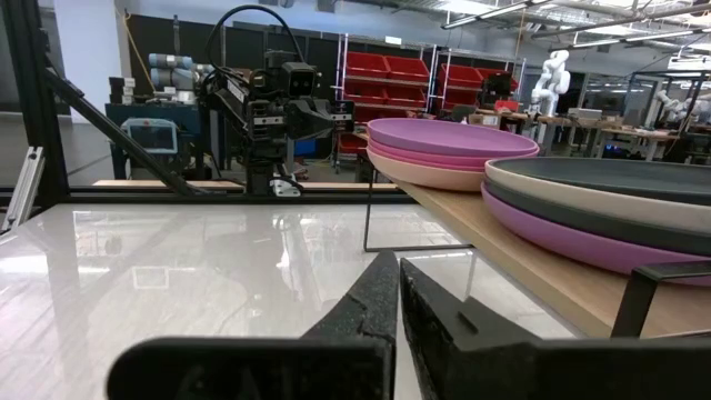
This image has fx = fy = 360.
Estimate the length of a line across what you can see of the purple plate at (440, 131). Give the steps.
Real size ≈ 17.4 cm
Edges: (369, 131), (536, 146)
Size in the image = sqrt((536 - 369)^2 + (146 - 131)^2) = 168 px
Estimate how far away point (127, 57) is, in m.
3.590
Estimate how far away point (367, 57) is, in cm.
369.7
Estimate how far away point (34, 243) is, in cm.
48.5
